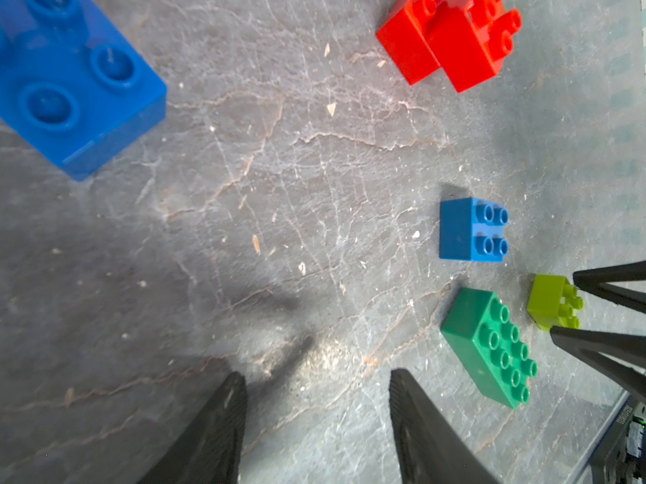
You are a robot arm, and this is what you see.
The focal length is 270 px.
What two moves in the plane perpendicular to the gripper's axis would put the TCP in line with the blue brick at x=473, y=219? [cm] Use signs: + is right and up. [8.5, 2.9]
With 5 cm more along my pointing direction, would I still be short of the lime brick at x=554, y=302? yes
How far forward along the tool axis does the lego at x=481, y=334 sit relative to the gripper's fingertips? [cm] 4.6
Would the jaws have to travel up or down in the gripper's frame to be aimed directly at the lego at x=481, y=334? down
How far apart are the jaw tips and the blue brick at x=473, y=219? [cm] 11.4
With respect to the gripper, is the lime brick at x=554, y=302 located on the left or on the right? right
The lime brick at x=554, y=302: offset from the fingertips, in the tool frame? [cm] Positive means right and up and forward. [17.8, -4.5, 9.6]
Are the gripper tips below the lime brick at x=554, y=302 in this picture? yes
